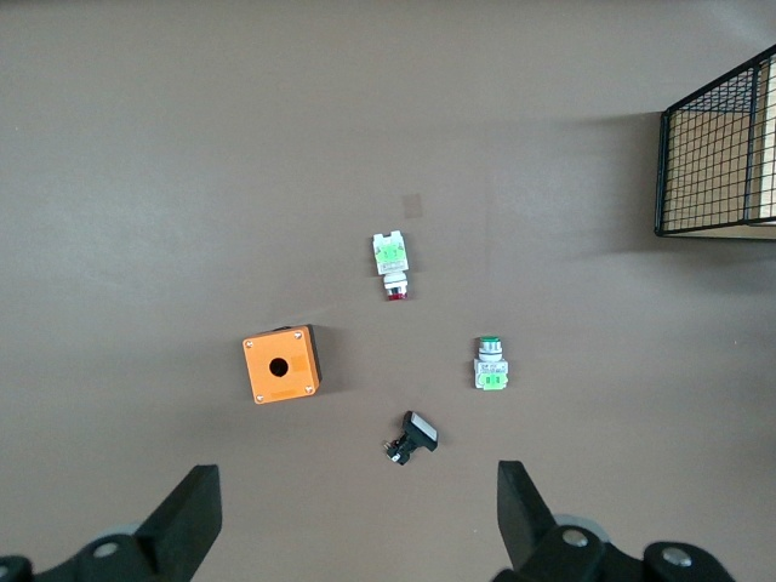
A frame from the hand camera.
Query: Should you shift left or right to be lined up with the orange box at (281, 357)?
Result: left
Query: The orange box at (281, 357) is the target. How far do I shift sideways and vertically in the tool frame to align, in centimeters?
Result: left by 11.6 centimetres / down by 4.0 centimetres
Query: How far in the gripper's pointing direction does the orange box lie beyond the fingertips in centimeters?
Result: ~37.0 centimetres
